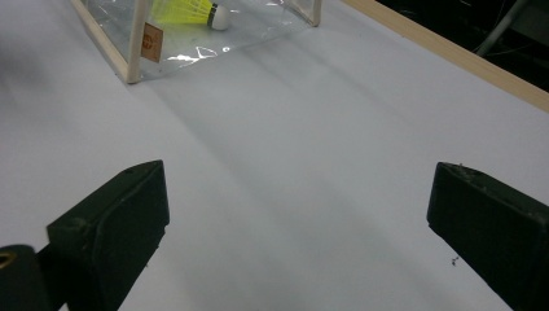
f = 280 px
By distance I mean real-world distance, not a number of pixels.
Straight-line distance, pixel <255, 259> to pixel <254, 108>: 6 in.
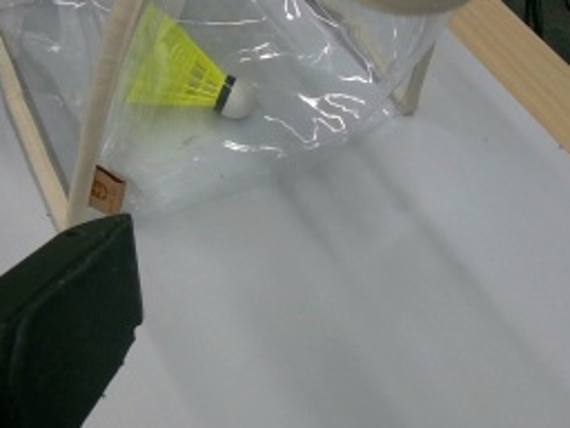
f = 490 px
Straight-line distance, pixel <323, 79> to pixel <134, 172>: 6 in.
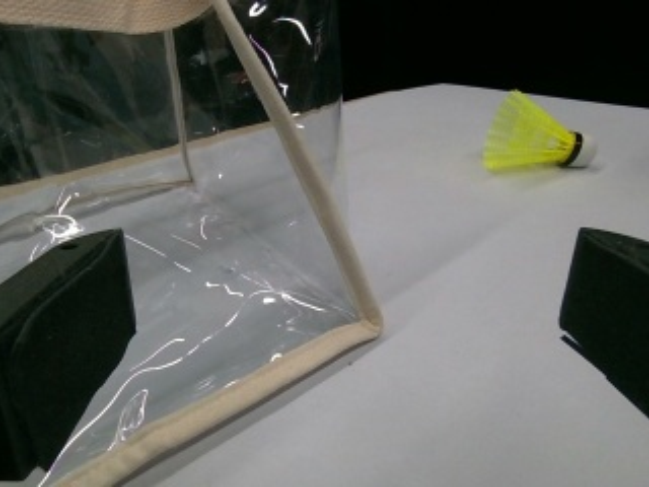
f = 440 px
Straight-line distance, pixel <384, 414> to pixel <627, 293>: 4 in.
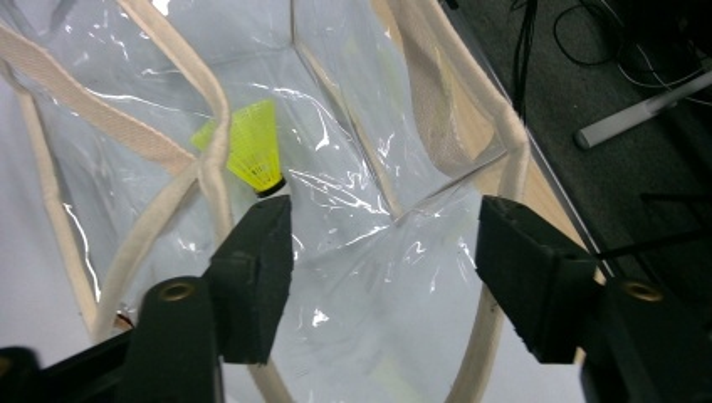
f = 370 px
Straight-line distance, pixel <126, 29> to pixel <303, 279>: 10 in.
